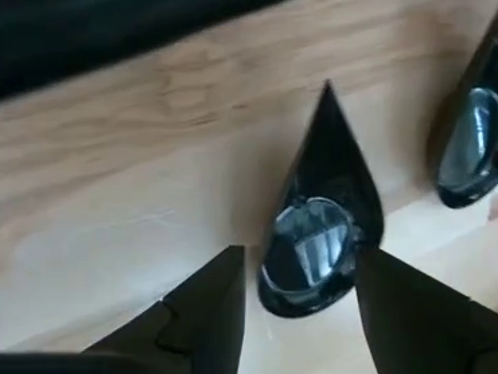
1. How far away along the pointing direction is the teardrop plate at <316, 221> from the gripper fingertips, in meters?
0.031
